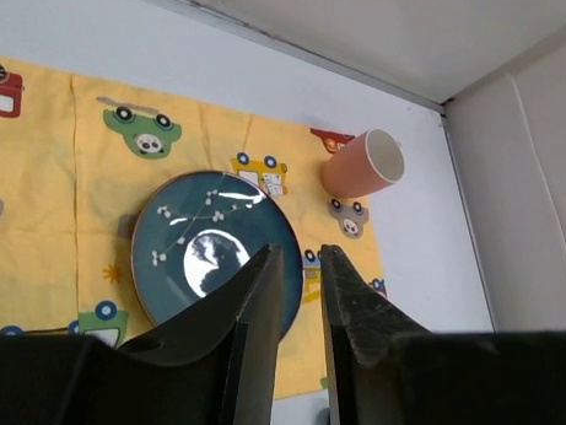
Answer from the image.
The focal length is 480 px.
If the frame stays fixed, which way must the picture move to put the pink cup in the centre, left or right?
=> left
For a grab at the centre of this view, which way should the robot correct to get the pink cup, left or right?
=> right
